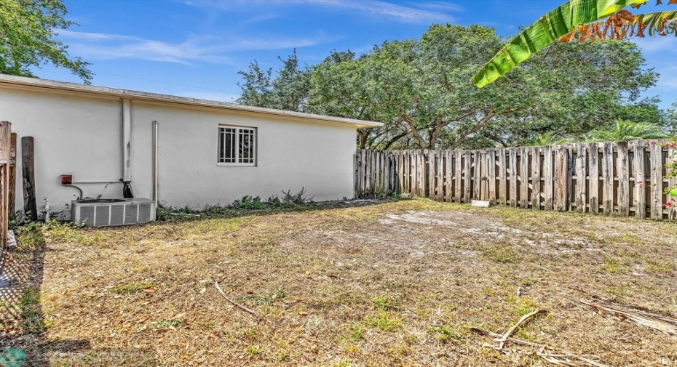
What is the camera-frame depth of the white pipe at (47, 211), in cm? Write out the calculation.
Edge pixels: (46, 197), (46, 222)
True span across the view: about 40.9 cm
Span in pixels = 222 - 197 = 25 px
Focal length: about 340 px
Depth = focal length * true span / span in pixels = 340 * 40.9 / 25 = 556.2 cm
